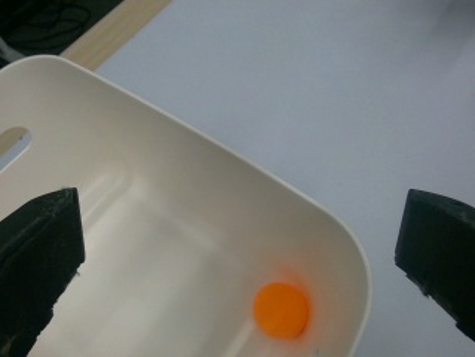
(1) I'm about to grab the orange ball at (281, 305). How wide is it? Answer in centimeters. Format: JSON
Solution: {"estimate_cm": 4.2}
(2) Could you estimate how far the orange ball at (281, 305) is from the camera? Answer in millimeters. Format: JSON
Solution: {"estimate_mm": 246}
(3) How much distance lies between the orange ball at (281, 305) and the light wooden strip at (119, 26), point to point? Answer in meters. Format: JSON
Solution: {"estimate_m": 0.458}
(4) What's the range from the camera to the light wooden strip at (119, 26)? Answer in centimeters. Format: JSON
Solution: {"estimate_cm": 49.5}
